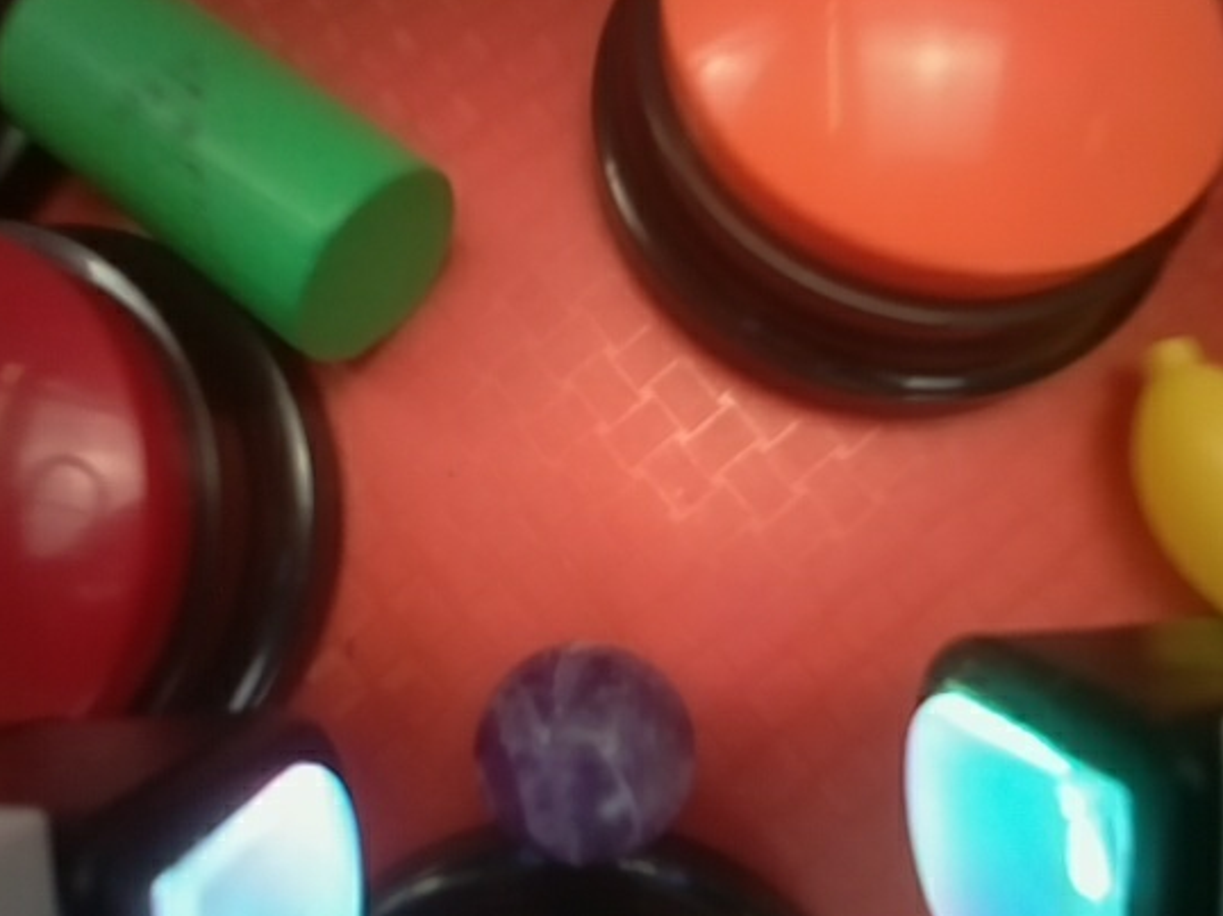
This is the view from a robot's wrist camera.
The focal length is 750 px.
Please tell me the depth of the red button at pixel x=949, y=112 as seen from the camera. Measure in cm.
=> 8.0 cm.
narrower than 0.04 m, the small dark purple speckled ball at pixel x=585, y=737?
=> Yes.
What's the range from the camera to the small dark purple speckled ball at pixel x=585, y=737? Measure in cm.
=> 8.3 cm.
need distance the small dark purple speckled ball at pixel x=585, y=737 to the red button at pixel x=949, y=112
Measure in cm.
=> 7.9 cm.
